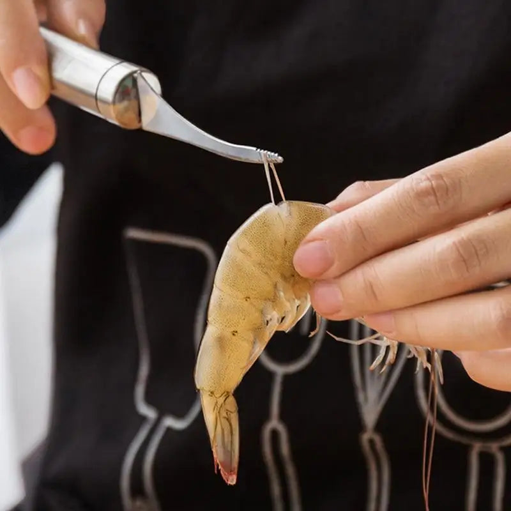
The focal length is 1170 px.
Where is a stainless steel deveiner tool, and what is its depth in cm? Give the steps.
Pixel: (128, 98)
Edges: (39, 29), (281, 161)
Size in the image = sqrt((281 - 39)**2 + (161 - 29)**2) = 276 px
Physical size ~ 7.3 cm
Distance = focal length * physical size / size in the image = 1170 * 7.3 / 276 = 30.9 cm
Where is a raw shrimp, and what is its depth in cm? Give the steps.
Pixel: (256, 313)
Edges: (215, 469), (292, 200)
Size in the image = sqrt((292 - 215)**2 + (469 - 200)**2) = 280 px
Physical size ~ 7.4 cm
Distance = focal length * physical size / size in the image = 1170 * 7.4 / 280 = 30.9 cm
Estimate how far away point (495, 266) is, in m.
0.295
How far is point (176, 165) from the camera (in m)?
0.439
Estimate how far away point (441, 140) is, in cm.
40.4
